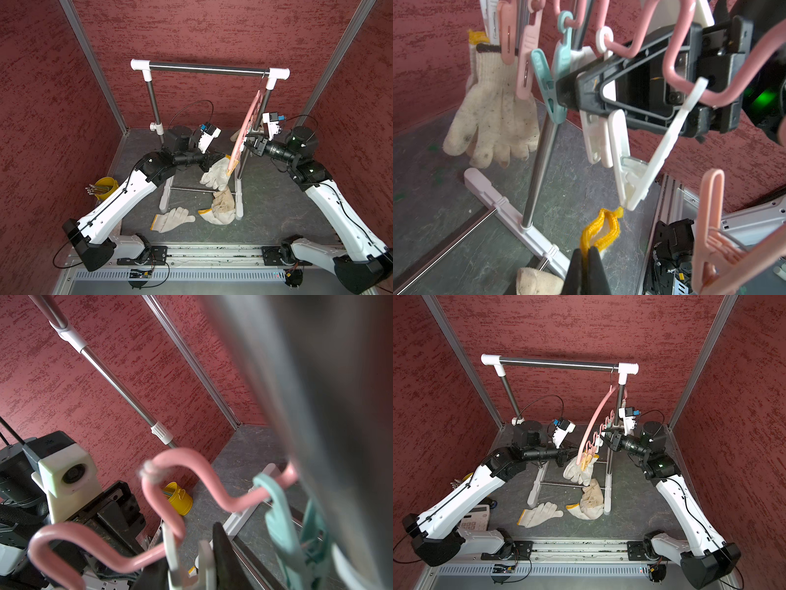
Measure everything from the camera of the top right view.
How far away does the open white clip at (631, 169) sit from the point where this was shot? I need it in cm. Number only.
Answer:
11.1
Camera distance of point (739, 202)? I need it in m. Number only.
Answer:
0.697
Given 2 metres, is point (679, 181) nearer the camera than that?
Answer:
yes
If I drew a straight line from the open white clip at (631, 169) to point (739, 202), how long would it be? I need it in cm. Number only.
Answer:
80.2
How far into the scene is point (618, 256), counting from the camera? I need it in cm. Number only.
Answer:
49.3
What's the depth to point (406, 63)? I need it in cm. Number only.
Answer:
43.9
